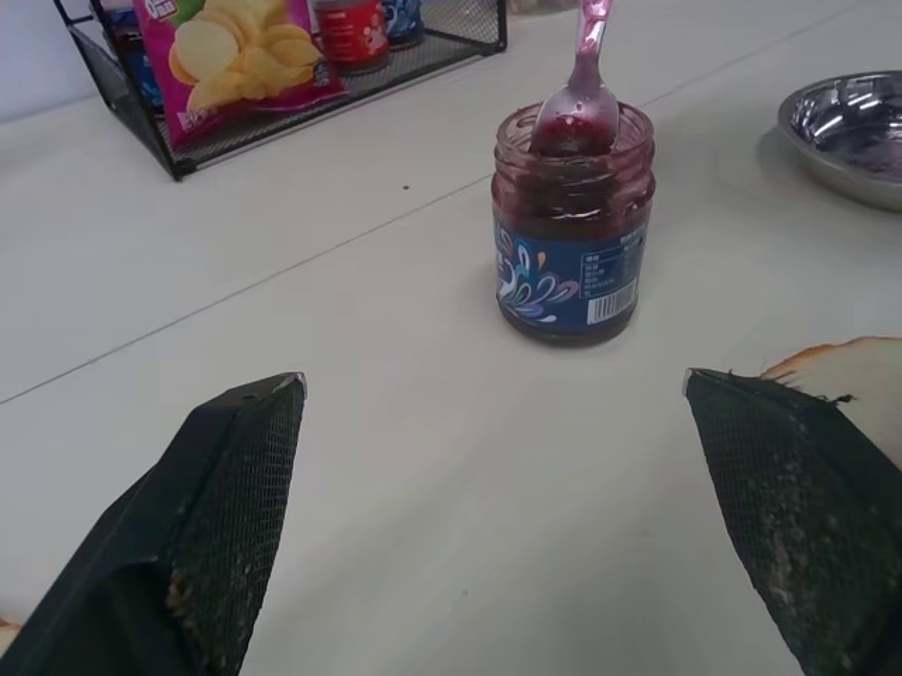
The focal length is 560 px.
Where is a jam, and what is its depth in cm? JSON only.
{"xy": [574, 227], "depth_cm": 18.2}
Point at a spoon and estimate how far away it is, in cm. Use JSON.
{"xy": [581, 88], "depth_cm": 17.9}
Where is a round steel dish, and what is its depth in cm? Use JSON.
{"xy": [849, 130], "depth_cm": 31.0}
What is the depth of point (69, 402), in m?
0.232
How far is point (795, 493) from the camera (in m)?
0.071
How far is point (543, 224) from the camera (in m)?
0.184
